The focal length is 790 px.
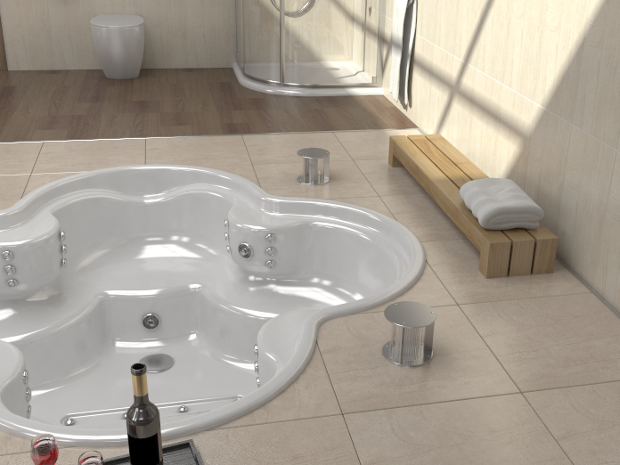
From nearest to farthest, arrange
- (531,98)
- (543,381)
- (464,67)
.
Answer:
(543,381)
(531,98)
(464,67)

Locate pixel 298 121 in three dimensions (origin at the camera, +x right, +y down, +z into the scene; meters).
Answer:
(-0.06, -0.64, 4.55)

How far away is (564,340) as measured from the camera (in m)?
2.37

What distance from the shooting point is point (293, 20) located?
4.95m

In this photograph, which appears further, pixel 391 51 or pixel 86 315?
pixel 391 51

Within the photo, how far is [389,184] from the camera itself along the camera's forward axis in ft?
11.8

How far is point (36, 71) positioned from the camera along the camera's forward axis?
557 cm

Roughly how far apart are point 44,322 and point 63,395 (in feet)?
0.98

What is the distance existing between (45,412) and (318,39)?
2.89 meters

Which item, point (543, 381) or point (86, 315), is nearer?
point (543, 381)

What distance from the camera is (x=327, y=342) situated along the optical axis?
2358 mm

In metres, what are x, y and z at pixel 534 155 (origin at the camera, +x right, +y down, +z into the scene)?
(0.88, -0.30, 3.07)

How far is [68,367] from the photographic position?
3.29 metres

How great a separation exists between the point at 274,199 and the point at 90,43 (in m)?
2.86

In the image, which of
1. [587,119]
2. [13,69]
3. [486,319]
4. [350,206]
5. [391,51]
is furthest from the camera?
[13,69]

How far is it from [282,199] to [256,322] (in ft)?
1.72

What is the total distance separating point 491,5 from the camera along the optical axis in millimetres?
3378

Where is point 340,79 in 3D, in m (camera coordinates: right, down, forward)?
(0.20, -0.99, 5.12)

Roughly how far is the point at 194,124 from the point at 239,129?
0.88 ft

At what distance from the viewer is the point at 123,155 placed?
155 inches

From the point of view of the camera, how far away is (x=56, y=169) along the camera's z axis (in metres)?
3.73

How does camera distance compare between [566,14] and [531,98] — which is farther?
[531,98]

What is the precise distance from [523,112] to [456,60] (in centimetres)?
79
